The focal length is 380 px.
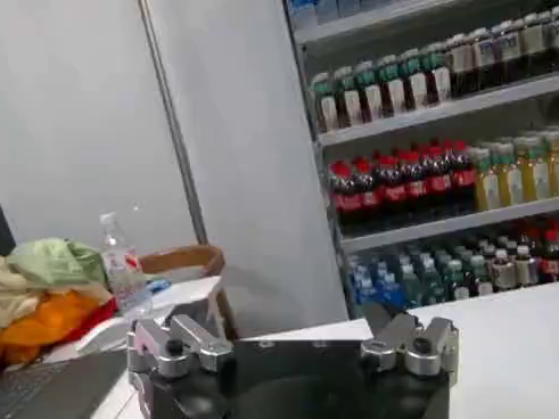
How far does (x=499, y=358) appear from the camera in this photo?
389mm

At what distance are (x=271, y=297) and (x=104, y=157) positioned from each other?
1.121m

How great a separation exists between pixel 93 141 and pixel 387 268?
1.544 meters

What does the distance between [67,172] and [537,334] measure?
2083mm

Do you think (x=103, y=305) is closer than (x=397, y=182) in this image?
Yes

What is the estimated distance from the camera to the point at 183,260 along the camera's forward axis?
5.362ft

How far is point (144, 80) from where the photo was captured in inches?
71.58

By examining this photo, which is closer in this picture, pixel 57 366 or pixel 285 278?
pixel 57 366

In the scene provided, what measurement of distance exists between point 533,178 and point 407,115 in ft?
1.429

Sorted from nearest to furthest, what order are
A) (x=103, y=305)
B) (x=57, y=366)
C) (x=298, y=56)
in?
(x=57, y=366), (x=103, y=305), (x=298, y=56)

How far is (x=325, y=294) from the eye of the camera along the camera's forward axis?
1881mm

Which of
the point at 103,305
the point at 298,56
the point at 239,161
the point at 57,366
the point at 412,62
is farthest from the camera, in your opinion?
the point at 239,161

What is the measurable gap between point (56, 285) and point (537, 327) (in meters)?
0.799

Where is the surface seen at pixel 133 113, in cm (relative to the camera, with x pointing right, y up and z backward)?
(-72.8, 47.9, -184.6)

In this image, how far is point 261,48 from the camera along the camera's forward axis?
1737 mm

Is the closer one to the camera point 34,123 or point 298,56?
point 298,56

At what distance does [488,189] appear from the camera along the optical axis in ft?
3.969

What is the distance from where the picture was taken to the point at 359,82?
4.042ft

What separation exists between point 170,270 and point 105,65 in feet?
3.506

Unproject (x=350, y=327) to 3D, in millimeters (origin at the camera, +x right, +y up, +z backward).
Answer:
(97, -163, -520)

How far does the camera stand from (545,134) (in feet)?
3.943

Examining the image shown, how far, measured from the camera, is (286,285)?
1899mm

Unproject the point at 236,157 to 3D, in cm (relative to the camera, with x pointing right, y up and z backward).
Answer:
(-21.3, 25.1, -182.4)
